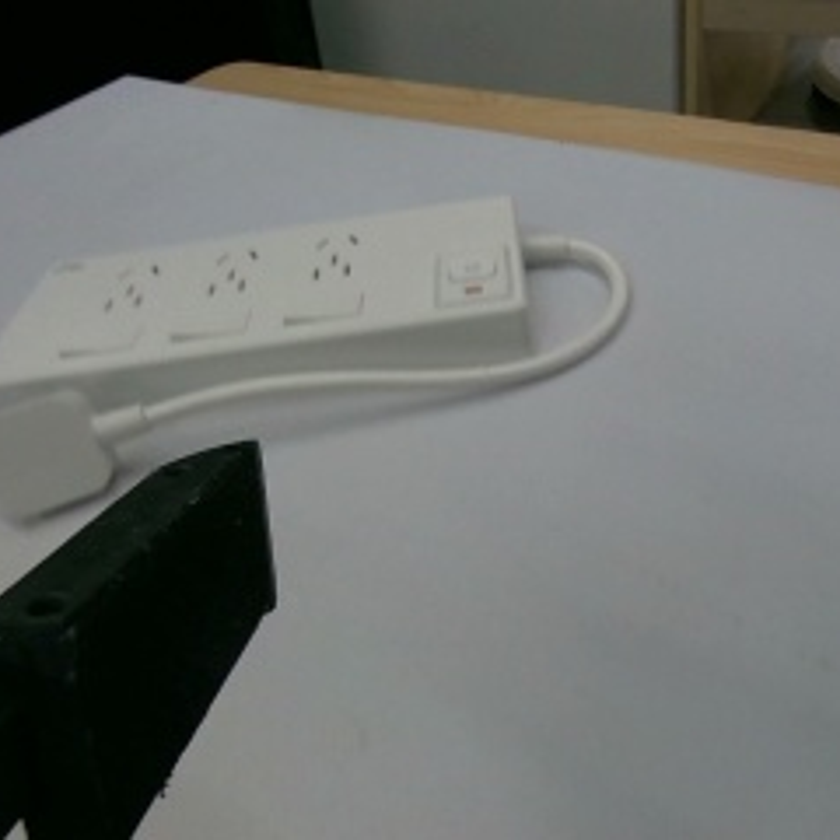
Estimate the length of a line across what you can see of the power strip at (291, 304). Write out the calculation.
True size ~ 21.0 cm
Edge pixels: (2, 338), (524, 277)
Size in pixels = sqrt((524 - 2)**2 + (338 - 277)**2) = 526 px
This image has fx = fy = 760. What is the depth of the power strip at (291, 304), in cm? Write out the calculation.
Distance from the camera = focal length * true size / size in pixels = 760 * 21.0 / 526 = 30.3 cm
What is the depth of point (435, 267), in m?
0.298
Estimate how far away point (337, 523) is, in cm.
24.2
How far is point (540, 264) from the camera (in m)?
0.335
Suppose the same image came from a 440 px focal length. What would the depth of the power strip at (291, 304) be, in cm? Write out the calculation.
Distance from the camera = focal length * true size / size in pixels = 440 * 21.0 / 526 = 17.6 cm
